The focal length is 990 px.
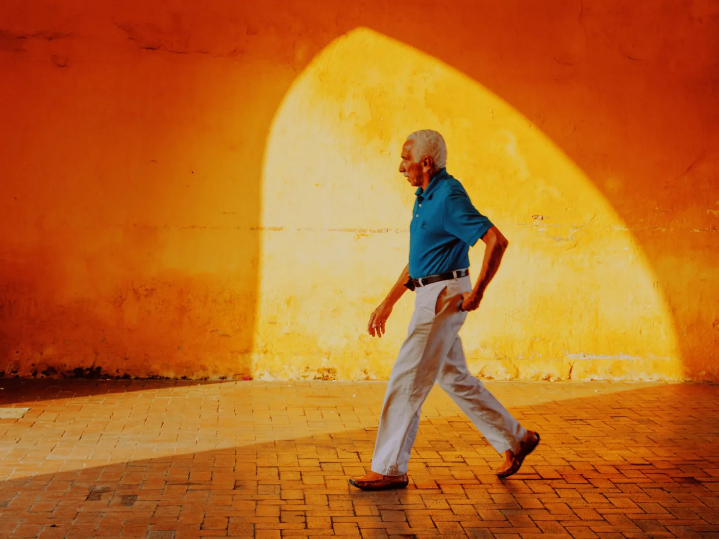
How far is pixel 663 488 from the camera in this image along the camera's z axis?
5497mm

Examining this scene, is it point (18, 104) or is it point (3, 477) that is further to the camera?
point (18, 104)

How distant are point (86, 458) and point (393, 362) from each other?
136 inches

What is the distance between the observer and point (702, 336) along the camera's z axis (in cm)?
896

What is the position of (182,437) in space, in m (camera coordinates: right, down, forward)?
(-1.16, 1.10, 6.57)

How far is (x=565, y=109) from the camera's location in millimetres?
8788

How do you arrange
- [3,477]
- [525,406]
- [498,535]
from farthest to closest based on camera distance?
[525,406]
[3,477]
[498,535]

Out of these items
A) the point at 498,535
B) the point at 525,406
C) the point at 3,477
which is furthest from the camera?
the point at 525,406

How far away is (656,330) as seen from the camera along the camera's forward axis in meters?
8.93

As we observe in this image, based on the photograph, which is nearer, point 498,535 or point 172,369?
point 498,535

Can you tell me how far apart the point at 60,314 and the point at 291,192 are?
220cm

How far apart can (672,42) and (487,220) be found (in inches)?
189

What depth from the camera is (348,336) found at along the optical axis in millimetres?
8713

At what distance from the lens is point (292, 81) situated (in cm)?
858

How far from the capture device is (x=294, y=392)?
8.22m

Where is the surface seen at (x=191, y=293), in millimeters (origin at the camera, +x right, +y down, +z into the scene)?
(-1435, 208, 8569)

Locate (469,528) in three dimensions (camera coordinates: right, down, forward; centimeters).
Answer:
(53, 125, 476)

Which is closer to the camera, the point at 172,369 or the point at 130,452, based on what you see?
the point at 130,452

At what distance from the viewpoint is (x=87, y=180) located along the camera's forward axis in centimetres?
843

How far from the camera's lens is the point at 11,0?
8280 millimetres

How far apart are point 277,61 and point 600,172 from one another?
3018 millimetres

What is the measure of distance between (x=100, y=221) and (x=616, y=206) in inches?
178

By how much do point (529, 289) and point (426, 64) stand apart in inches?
86.1
